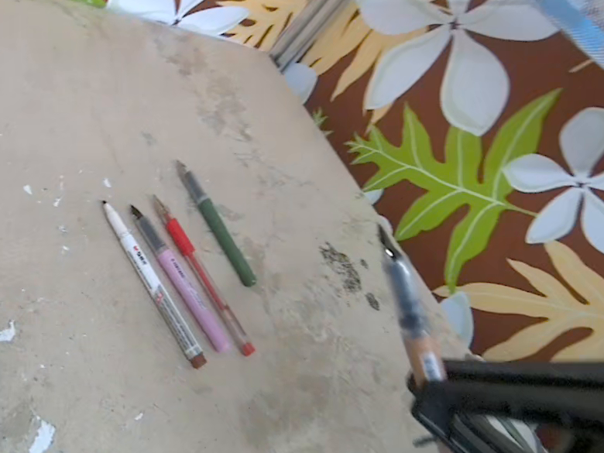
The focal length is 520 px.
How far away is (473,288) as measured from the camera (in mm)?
744

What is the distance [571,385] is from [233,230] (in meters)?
0.289

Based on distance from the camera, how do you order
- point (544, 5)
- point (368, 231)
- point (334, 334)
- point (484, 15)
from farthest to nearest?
point (484, 15), point (368, 231), point (544, 5), point (334, 334)

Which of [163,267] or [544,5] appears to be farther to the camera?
[544,5]

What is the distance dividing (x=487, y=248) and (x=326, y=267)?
0.878 ft

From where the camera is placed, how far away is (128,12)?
0.603m

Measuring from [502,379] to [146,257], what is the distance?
23.3 cm

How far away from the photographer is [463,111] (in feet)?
2.428

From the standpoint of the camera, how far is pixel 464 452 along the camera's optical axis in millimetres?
229

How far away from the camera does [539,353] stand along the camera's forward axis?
0.709 metres

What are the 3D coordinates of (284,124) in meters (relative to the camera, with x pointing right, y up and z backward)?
(-0.028, 0.121, -0.680)

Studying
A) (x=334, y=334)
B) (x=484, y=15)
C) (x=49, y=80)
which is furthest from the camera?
(x=484, y=15)

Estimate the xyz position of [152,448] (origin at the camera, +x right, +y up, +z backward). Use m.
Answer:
(-0.085, -0.120, -0.288)

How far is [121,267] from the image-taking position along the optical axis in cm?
34.4

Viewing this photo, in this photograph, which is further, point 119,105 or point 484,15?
point 484,15

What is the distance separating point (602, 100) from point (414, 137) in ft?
0.636

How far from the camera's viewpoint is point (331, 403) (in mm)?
432

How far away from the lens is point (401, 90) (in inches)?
30.78

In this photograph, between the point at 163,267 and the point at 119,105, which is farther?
the point at 119,105

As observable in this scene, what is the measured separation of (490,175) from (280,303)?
1.239ft

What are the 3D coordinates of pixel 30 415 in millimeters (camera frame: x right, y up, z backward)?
(-138, -92, -242)

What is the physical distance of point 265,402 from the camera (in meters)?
0.378

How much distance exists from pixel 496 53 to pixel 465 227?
0.651ft
